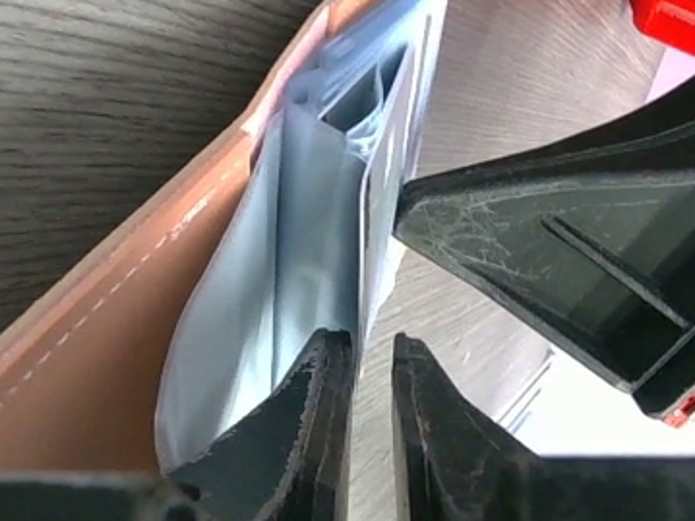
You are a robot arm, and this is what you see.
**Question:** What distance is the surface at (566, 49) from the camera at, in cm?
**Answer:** 34

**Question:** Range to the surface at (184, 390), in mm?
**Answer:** 129

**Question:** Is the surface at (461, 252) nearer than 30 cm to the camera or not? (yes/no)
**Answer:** Yes

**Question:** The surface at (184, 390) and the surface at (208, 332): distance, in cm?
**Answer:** 1

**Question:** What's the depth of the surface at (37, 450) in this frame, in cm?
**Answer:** 11

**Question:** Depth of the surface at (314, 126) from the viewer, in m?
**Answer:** 0.14

